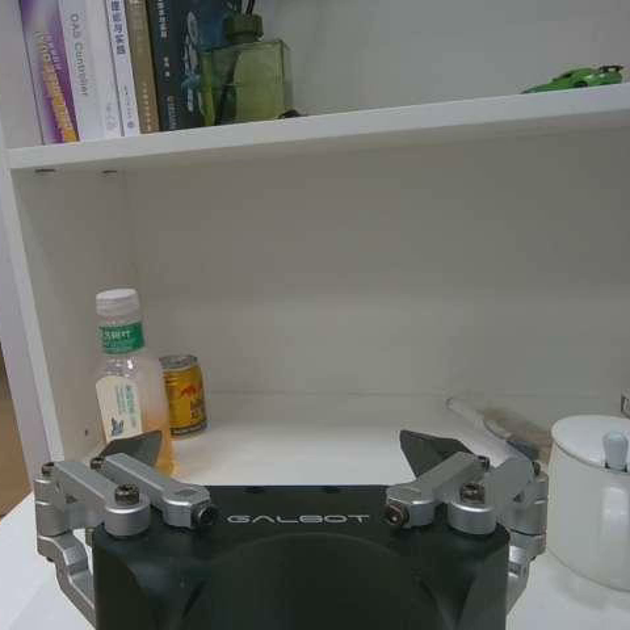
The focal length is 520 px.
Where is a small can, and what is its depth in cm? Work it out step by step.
Position in the image: (181, 370)
Edge pixels: (179, 355), (191, 433)
Apparent span = √((191 - 179)² + (433 - 355)²) = 79 px
Physical span ≈ 9.6 cm
Depth = focal length × physical span / apparent span = 520 × 9.6 / 79 = 63.2 cm
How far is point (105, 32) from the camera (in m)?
0.485
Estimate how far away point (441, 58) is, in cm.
59.1
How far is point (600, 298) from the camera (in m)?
0.621
